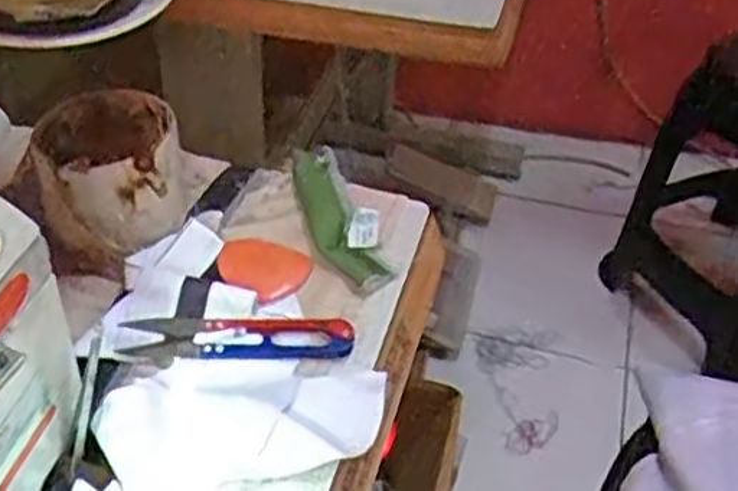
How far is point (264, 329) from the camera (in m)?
0.462
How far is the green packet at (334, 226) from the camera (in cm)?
53.9
